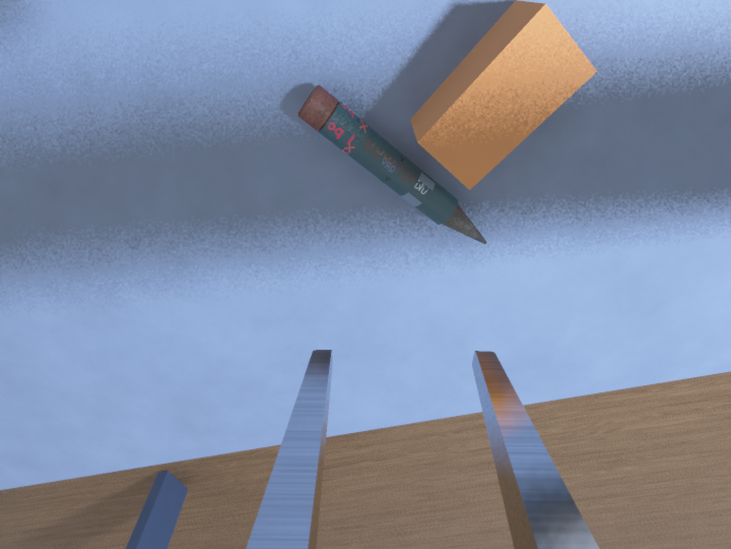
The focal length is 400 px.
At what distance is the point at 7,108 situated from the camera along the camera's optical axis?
0.663 feet

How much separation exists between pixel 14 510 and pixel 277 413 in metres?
2.591

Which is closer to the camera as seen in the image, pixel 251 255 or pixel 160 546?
pixel 251 255

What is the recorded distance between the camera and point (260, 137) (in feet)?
0.690

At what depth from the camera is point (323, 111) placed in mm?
186

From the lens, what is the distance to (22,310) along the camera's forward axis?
0.920 ft

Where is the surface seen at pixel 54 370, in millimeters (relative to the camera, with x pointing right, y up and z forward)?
(-244, -75, 317)

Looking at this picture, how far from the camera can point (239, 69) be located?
192 millimetres

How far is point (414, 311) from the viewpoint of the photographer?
0.280m

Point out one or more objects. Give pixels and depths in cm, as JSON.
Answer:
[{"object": "block", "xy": [501, 92], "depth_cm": 16.4}, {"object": "marker", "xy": [384, 161], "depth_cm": 20.0}]

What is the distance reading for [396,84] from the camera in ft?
0.641

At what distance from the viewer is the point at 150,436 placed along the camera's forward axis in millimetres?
369

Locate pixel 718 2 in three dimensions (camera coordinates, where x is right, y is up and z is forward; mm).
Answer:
(154, 118, 176)

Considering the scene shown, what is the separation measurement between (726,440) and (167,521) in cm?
234.5

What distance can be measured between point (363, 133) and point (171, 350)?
0.723ft

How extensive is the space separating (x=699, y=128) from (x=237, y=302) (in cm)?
28.4

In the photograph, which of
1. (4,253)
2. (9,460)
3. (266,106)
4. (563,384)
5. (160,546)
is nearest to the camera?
(266,106)

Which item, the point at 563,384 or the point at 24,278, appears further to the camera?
the point at 563,384
